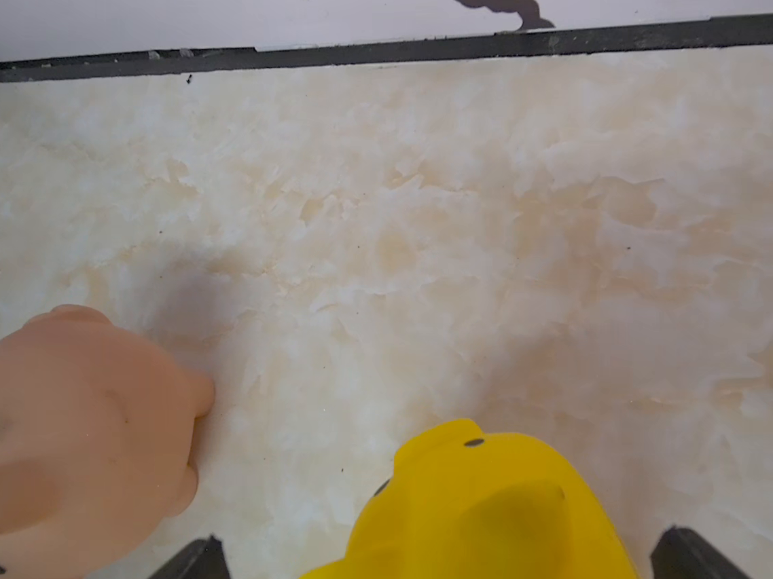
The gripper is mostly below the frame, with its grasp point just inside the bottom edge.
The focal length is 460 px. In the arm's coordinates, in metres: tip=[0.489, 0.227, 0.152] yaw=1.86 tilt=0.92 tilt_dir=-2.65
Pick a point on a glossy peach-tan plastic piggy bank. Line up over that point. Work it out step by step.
Glossy peach-tan plastic piggy bank: pixel (45, 474)
Going straight down, the gripper lands at: (476, 555)
Error right in the picture: about -0.182 m
Error up in the picture: about 0.022 m
Picture right, in the arm's axes = (cos(yaw), sin(yaw)) = (cos(1.86), sin(1.86)) = (-0.285, 0.958)
Picture up, in the arm's axes = (-sin(yaw), cos(yaw)) = (-0.958, -0.285)
Move = error right * picture right + error up * picture up = -0.182 * (-0.285, 0.958) + 0.022 * (-0.958, -0.285) = (0.031, -0.181) m
Target = tip + move = (0.489, 0.227) + (0.031, -0.181) = (0.520, 0.046) m
Length of the move = sqrt(0.031^2 + (-0.181)^2) = 0.184 m
Lined up before moving (within 0.02 m)? 0.184 >= 0.02, so no
